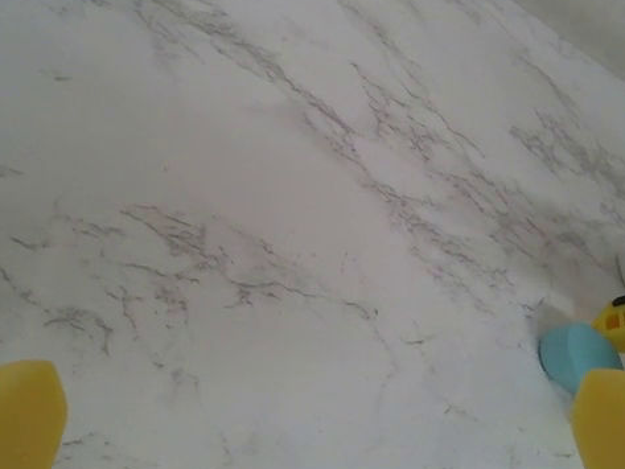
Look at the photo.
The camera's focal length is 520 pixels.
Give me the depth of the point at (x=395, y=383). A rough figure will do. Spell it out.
two hundred sixty-eight millimetres

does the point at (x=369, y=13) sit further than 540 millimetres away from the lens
no

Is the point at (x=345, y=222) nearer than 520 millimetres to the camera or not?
yes

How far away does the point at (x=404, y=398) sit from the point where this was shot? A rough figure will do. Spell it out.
two hundred sixty-eight millimetres

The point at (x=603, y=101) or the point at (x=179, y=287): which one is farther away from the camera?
the point at (x=603, y=101)

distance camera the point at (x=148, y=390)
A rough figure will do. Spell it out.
two hundred three millimetres

